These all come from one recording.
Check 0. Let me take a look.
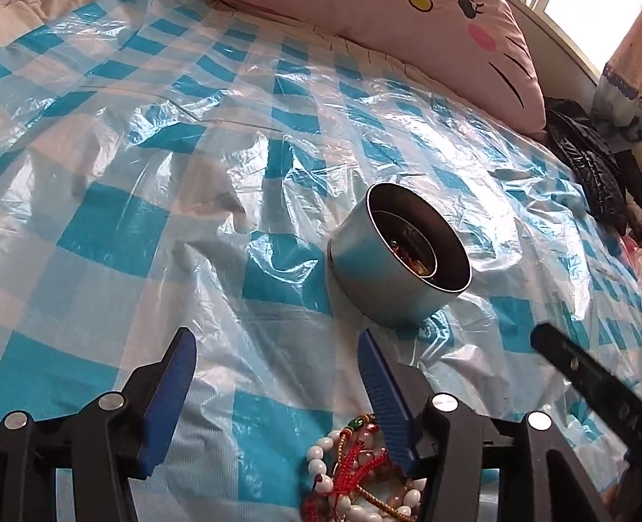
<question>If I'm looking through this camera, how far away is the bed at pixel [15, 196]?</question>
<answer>0.13 m</answer>
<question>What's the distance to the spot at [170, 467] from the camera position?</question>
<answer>0.11 m</answer>
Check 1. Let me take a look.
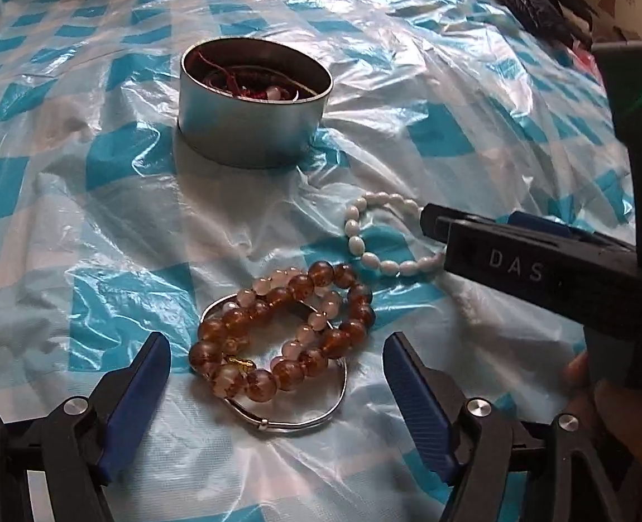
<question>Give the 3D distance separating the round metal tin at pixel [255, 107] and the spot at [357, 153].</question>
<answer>0.08 m</answer>
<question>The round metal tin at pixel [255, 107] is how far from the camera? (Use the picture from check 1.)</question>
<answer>0.17 m</answer>
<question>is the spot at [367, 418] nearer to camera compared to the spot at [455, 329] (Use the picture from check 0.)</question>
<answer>yes</answer>
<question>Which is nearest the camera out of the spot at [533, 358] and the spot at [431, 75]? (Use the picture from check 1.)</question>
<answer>the spot at [533, 358]</answer>
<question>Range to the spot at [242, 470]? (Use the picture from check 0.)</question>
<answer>0.11 m</answer>
